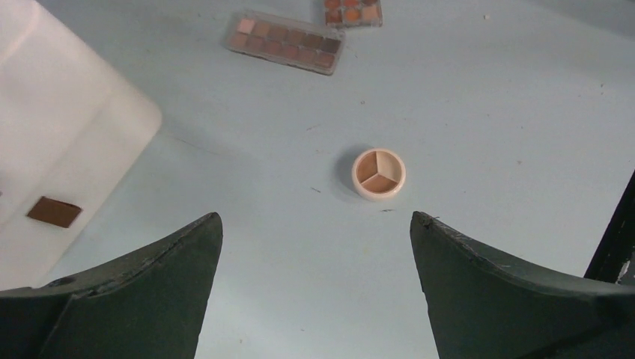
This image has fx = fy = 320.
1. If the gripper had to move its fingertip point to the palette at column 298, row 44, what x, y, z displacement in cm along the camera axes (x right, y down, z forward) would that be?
(-2.2, -17.0, 21.0)
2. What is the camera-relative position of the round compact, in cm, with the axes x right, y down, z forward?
(5.5, -1.3, 30.1)
